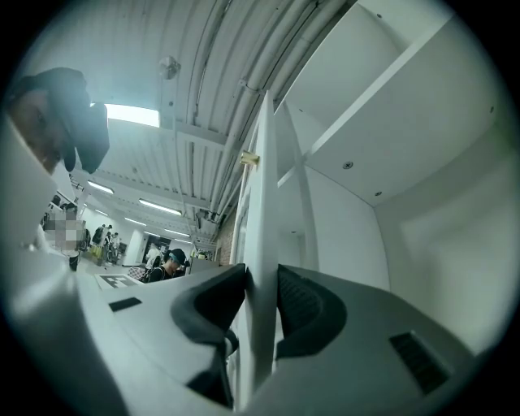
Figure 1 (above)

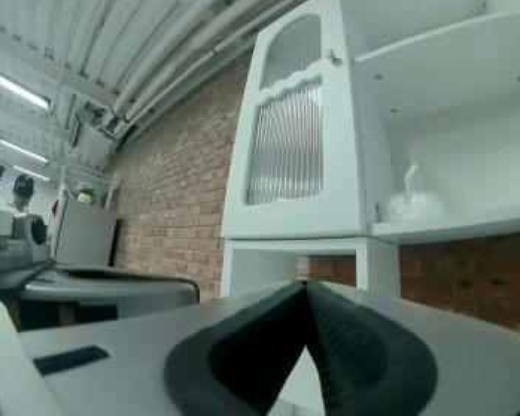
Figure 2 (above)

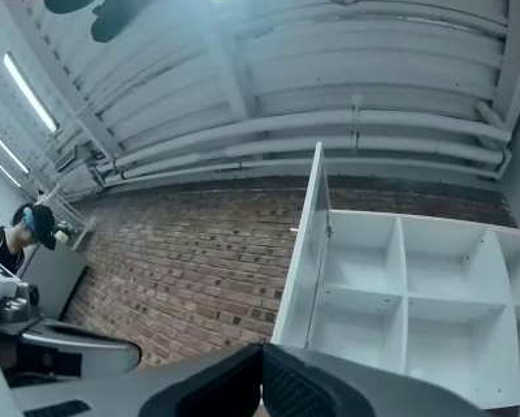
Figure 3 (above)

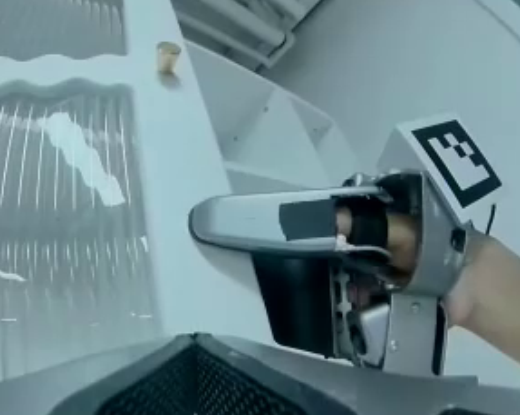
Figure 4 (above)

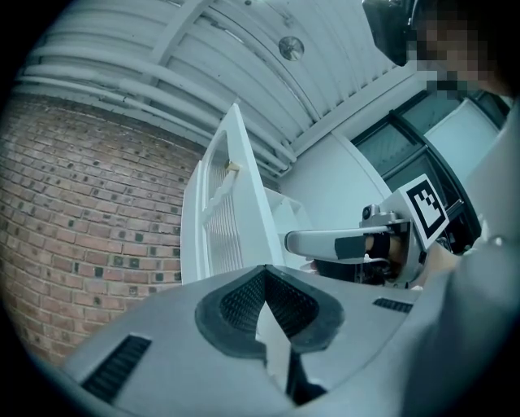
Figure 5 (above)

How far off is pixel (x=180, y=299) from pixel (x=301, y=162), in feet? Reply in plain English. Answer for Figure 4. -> Just about 1.8 ft.
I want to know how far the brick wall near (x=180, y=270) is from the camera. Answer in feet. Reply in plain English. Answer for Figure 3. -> Depth: 3.8 ft.
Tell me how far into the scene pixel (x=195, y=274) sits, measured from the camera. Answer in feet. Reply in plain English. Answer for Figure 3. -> Roughly 3.6 ft.
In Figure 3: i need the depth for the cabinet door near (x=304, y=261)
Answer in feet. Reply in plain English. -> 1.2 ft, roughly.
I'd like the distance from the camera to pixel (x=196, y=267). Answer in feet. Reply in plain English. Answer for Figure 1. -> Somewhere near 6.0 ft.
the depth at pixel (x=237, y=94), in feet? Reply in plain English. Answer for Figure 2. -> 3.9 ft.
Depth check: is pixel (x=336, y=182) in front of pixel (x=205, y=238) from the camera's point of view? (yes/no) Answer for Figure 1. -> yes
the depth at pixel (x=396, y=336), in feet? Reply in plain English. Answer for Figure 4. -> I'd estimate 0.5 ft.
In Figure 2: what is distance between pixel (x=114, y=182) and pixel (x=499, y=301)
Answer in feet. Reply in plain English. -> Roughly 10.3 ft in a straight line.
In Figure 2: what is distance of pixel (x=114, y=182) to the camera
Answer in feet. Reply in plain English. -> 8.2 ft.
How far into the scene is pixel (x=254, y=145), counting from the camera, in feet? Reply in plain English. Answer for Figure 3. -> 4.5 ft or so.
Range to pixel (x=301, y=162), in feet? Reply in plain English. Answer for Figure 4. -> 2.1 ft.
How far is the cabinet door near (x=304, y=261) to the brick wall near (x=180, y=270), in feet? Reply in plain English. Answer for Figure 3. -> About 3.3 ft apart.
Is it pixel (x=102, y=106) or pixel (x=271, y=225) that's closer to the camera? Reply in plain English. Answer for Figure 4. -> The nearer one is pixel (x=271, y=225).
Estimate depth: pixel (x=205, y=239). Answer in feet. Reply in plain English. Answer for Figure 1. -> I'd say 15.7 ft.
